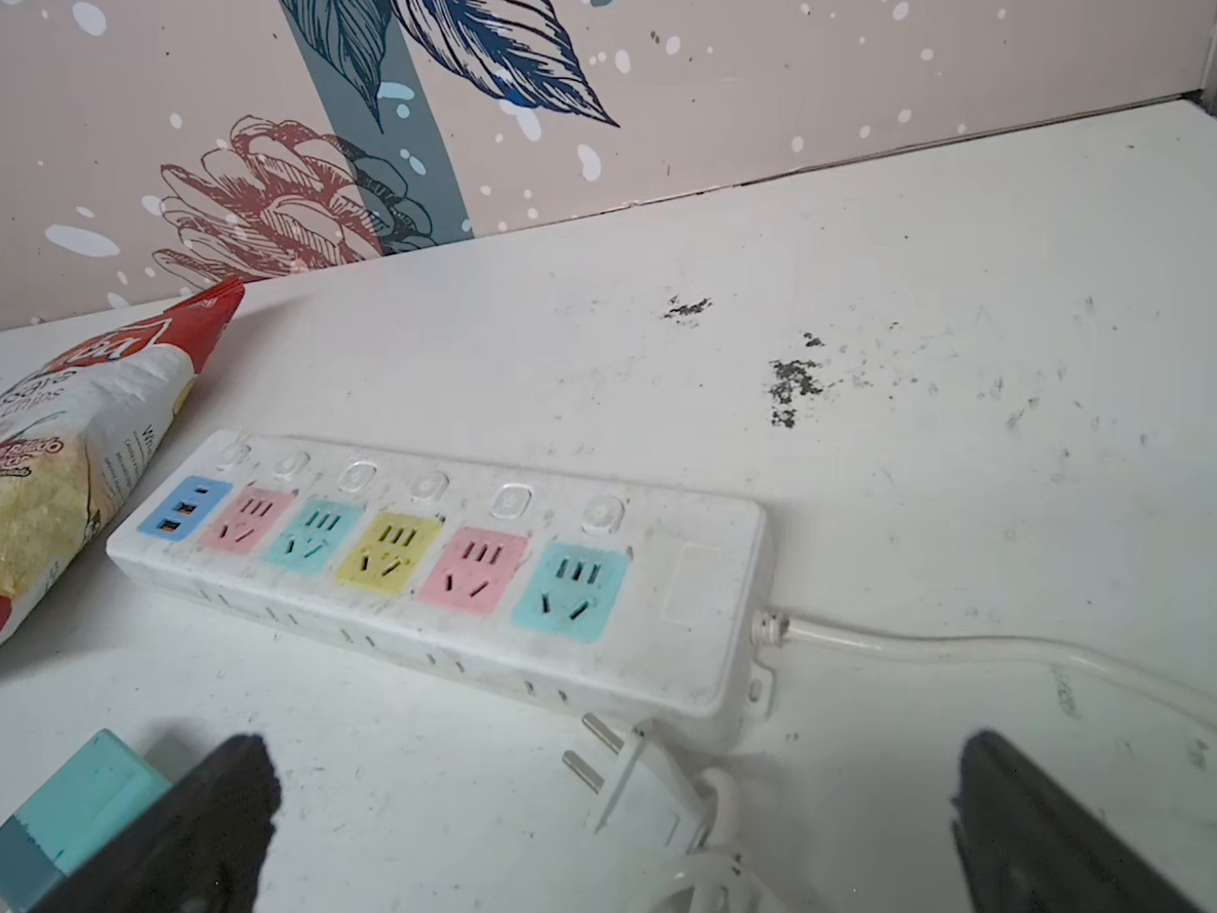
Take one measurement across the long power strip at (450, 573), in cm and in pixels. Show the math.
Physical span ≈ 8.1 cm
Opposite edges: (425, 670), (480, 464)
Span in the image = √((480 - 425)² + (670 - 464)²) = 213 px
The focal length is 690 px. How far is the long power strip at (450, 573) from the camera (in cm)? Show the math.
Distance = focal length · physical span / span in the image = 690 · 8.1 / 213 = 26.2 cm
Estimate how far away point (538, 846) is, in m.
0.214
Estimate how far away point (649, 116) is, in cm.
53.7
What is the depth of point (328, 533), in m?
0.294
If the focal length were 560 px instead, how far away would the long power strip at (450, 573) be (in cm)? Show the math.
Distance = focal length · physical span / span in the image = 560 · 8.1 / 213 = 21.3 cm
